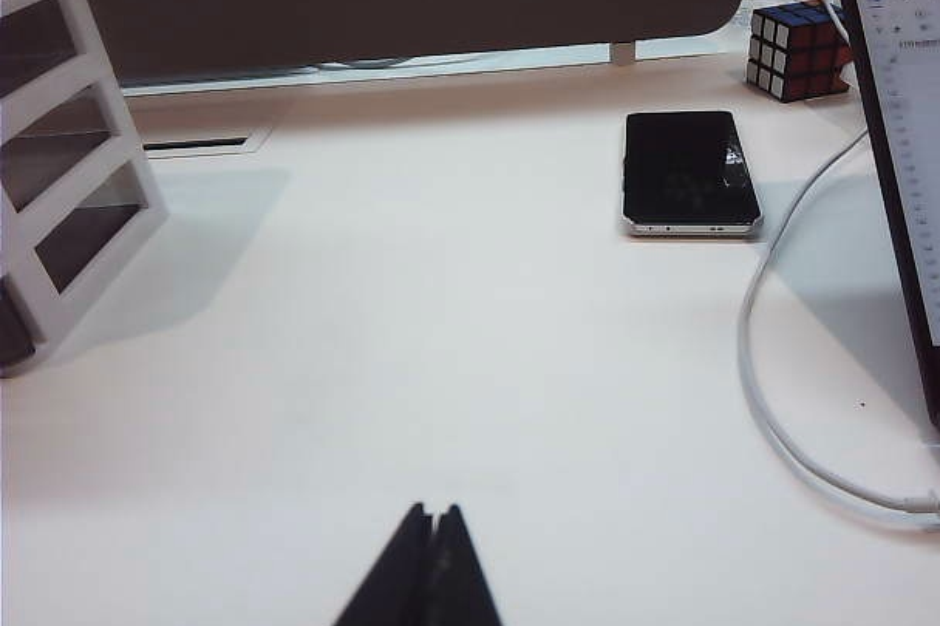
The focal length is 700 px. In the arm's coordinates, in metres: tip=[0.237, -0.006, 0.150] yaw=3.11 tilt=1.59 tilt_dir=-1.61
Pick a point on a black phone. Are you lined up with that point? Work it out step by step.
Black phone: pixel (690, 172)
Spot straight below the gripper: below the picture
Gap right in the picture ≈ 0.113 m
Gap up in the picture ≈ 0.349 m
Picture right, in the arm's axes = (cos(yaw), sin(yaw)) = (cos(3.11), sin(3.11)) = (-1.000, 0.032)
Picture up, in the arm's axes = (-sin(yaw), cos(yaw)) = (-0.032, -1.000)
Move = gap right · picture right + gap up · picture up = 0.113 · (-1.000, 0.032) + 0.349 · (-0.032, -1.000) = (-0.124, -0.345) m
Target = tip + move = (0.237, -0.006) + (-0.124, -0.345) = (0.113, -0.351) m
Distance to move = √((-0.124)² + (-0.345)²) = 0.367 m
Lined up (within 0.02 m)? 0.367 ≥ 0.02, so no
